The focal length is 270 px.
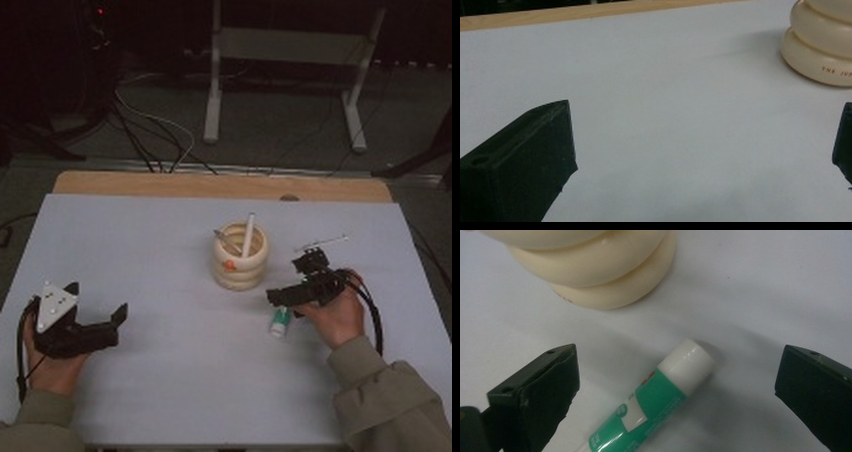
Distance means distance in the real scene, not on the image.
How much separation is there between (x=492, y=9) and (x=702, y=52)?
175.4 centimetres

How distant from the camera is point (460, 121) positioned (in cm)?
22.1

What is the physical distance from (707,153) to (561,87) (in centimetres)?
14.6

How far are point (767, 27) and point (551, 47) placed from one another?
0.907 ft

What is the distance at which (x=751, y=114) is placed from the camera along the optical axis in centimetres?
22.7

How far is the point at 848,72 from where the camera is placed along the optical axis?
0.774ft

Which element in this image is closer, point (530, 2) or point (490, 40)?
point (490, 40)

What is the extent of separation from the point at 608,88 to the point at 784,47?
0.19 m

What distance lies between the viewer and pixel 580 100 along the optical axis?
240mm

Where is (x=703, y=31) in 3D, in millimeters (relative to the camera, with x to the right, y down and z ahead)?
(62, -103, 339)

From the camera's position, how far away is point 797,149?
0.20 m

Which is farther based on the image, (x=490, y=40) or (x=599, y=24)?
(x=599, y=24)

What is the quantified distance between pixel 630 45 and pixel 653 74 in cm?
6.5

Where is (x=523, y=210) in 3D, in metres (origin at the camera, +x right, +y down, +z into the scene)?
(-0.031, 0.024, 0.067)

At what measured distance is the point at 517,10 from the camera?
5.721ft

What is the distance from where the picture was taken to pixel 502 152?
63 mm

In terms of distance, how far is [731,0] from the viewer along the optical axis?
478 mm

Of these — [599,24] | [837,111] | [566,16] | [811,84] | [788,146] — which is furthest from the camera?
[566,16]

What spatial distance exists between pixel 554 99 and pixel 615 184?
0.344ft

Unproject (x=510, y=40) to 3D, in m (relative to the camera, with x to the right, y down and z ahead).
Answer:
(-0.166, -0.081, 0.316)

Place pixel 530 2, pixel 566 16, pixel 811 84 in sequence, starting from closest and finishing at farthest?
pixel 811 84 → pixel 566 16 → pixel 530 2

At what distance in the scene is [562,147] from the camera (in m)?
0.08

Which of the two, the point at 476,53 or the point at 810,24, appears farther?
the point at 476,53
